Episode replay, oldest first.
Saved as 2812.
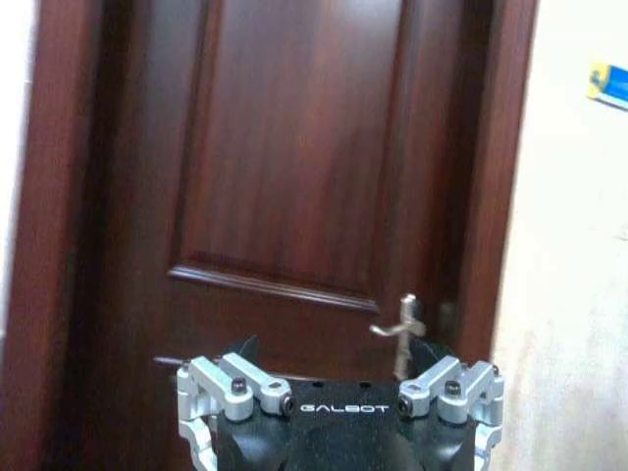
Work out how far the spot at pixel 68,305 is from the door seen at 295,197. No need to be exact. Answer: Around 16 inches, point to point.
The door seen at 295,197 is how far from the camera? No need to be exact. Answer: Estimated at 27 inches.
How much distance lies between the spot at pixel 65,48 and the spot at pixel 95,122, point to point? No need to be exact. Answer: approx 3 inches
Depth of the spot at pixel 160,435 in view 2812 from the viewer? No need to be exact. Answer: Looks like 25 inches.
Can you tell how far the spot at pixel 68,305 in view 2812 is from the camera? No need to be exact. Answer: It's about 21 inches away.
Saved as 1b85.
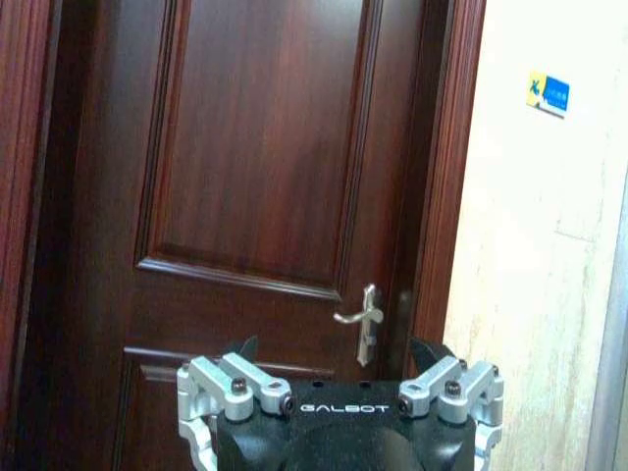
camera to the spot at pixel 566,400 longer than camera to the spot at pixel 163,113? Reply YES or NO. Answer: YES
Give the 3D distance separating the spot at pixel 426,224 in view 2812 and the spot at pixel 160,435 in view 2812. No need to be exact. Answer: Looks like 25 inches.
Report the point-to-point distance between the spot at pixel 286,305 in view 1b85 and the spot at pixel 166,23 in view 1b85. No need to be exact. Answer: Best guess: 20 inches.
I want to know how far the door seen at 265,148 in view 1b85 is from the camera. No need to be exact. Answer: Roughly 28 inches.
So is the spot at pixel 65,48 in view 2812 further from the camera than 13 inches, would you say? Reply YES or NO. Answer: YES
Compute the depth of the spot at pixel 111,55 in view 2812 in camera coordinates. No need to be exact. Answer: The depth is 22 inches.
